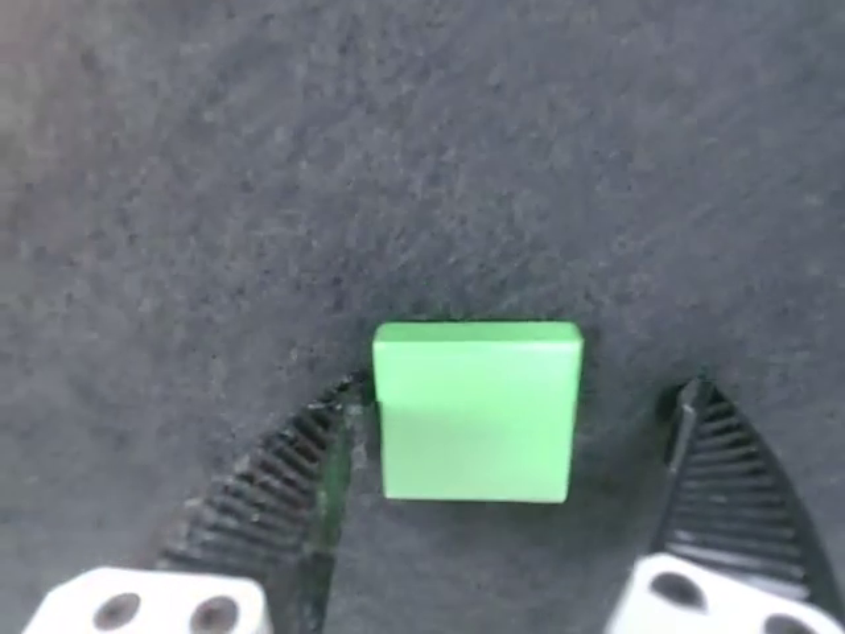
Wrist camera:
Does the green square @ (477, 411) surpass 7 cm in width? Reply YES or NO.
NO

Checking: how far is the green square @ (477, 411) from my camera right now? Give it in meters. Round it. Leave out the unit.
0.12

